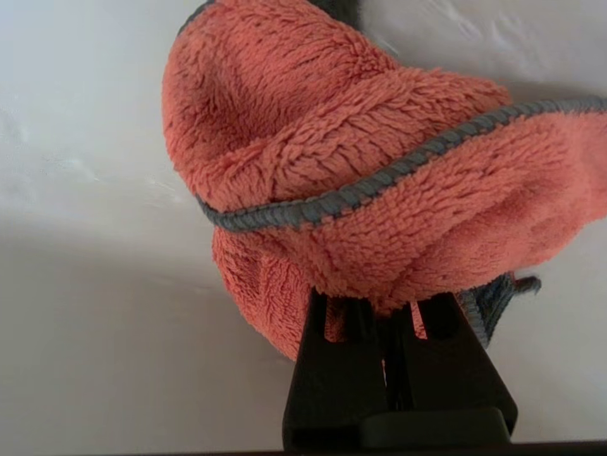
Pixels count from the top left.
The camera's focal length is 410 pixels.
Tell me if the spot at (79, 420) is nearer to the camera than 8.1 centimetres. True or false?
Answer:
False.
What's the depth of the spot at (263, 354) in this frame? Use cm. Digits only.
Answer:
19.3
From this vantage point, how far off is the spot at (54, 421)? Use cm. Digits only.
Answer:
15.5
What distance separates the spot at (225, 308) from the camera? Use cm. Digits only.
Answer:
20.3
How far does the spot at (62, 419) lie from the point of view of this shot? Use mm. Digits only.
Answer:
156
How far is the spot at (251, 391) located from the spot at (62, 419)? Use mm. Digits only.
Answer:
70
